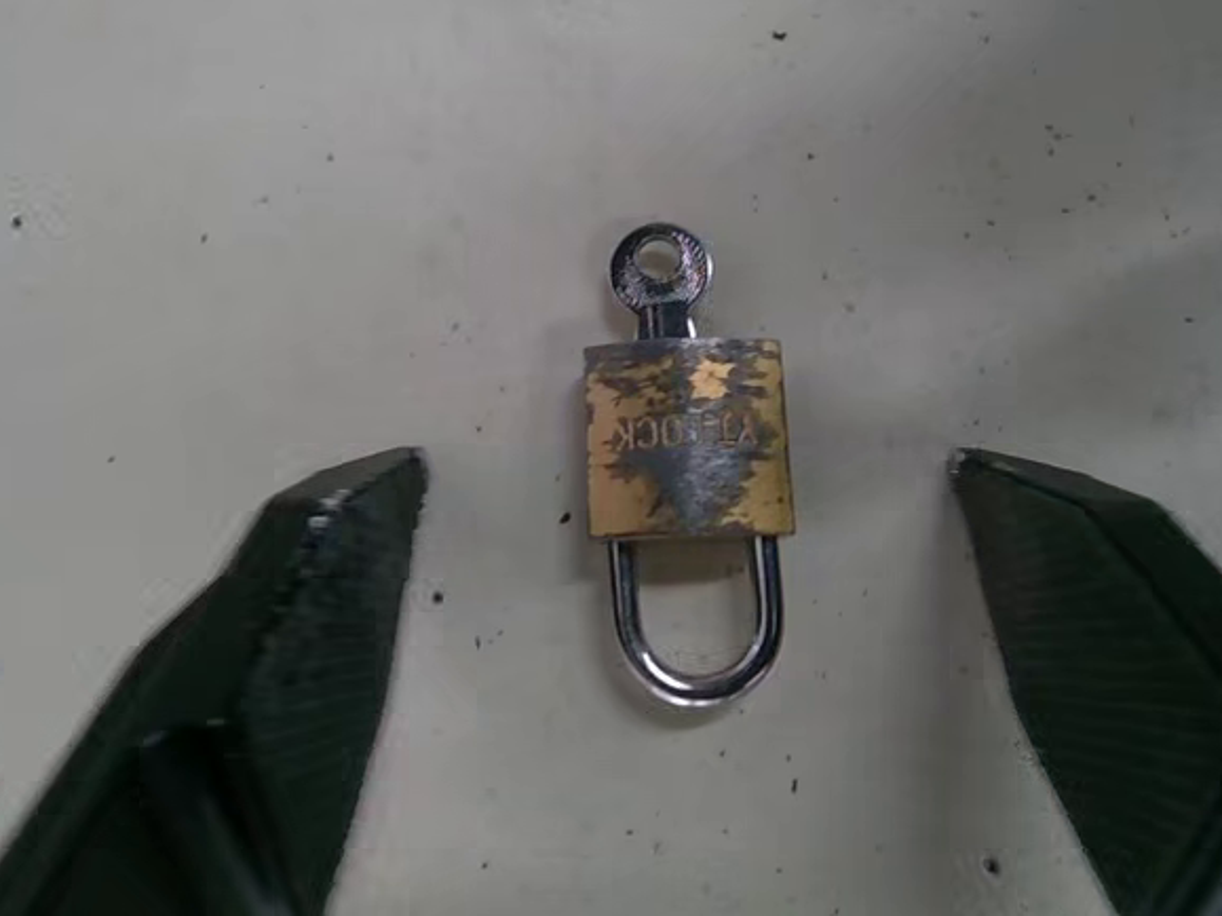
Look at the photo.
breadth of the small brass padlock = 0.023 meters
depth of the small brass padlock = 0.094 meters
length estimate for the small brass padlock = 0.058 meters
